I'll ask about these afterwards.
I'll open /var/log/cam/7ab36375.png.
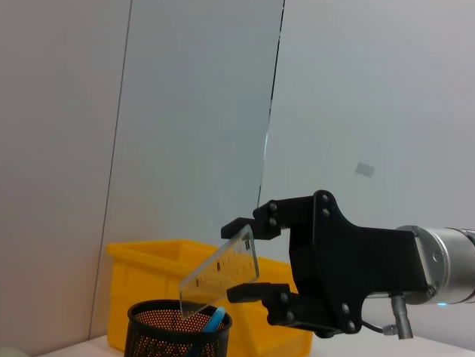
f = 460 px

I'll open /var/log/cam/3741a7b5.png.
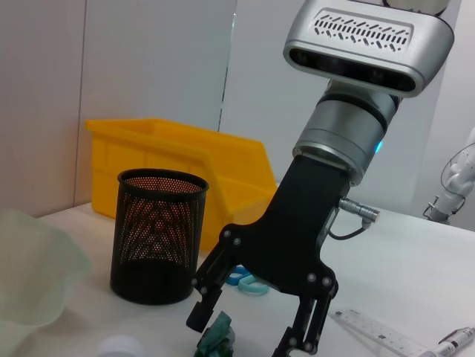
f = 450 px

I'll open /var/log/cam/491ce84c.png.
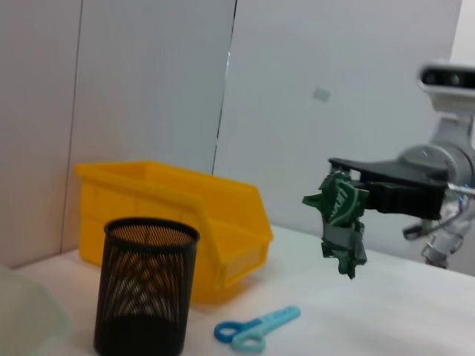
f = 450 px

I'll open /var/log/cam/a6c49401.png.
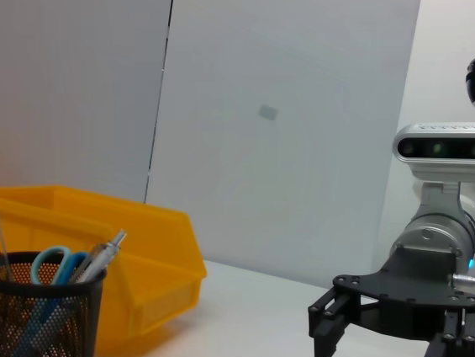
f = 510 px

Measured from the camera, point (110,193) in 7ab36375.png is 57.7 cm away.
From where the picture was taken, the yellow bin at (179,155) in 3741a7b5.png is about 51.1 cm away.
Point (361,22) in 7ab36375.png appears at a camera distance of 86.3 cm.
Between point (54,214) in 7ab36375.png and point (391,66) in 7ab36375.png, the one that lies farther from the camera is point (391,66) in 7ab36375.png.
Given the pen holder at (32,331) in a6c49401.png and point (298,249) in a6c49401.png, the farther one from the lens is point (298,249) in a6c49401.png.
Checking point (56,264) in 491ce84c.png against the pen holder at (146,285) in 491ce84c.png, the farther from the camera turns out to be point (56,264) in 491ce84c.png.
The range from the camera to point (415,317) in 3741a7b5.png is 45.3 cm.
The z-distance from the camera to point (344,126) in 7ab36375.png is 86.5 cm.
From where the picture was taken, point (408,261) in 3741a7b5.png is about 60.0 cm away.
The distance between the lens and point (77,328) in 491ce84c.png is 41.9 cm.
